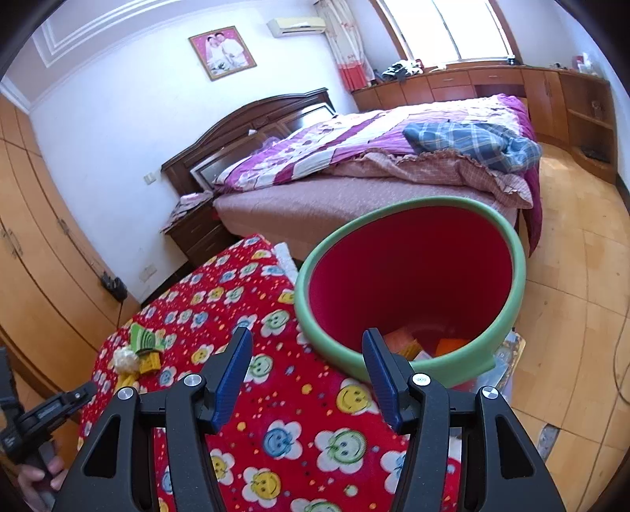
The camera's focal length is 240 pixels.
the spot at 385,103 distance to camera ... 249 centimetres.
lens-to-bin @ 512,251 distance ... 17 centimetres.
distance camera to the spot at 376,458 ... 12 centimetres.
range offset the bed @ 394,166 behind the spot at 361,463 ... 51 centimetres.
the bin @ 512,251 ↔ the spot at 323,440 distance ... 23 centimetres.
